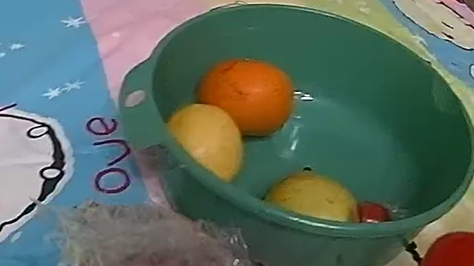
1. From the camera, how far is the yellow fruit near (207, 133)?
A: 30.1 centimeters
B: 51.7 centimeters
A
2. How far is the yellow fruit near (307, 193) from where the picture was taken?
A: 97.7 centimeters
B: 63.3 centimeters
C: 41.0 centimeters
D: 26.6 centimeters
D
